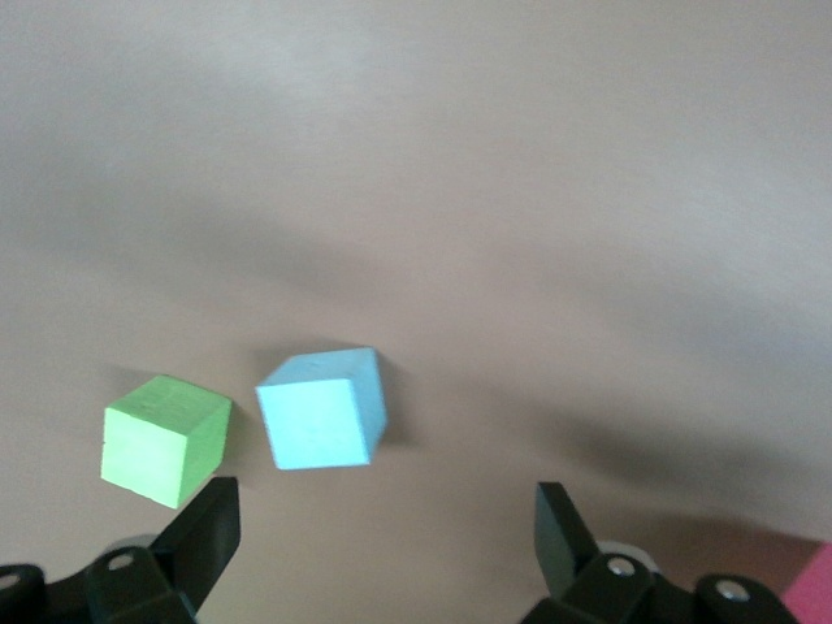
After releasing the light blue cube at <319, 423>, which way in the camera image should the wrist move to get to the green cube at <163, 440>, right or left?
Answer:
left
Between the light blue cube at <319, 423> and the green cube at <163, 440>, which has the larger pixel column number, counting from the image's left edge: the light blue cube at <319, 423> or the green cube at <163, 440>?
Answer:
the light blue cube
